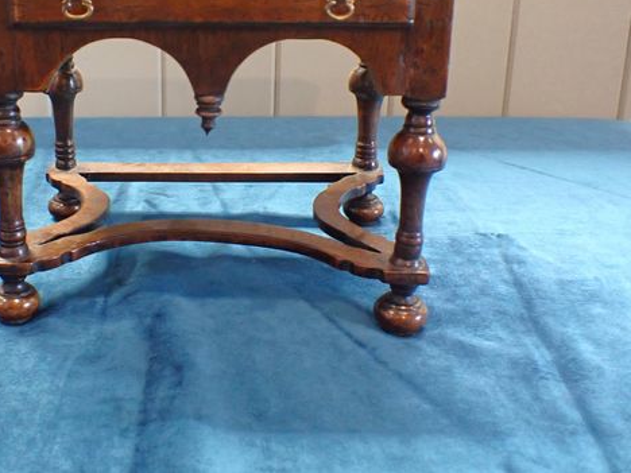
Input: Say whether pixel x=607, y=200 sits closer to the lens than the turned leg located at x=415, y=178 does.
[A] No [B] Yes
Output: [A]
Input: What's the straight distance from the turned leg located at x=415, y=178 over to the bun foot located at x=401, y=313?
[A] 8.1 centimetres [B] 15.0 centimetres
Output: [A]
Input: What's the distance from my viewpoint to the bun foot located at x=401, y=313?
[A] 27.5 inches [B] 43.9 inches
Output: [A]
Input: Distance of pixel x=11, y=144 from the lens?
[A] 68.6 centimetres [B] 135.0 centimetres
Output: [A]
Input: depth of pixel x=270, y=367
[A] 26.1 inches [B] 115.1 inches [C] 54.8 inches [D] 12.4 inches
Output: [A]
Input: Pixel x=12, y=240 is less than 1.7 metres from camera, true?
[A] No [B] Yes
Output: [B]
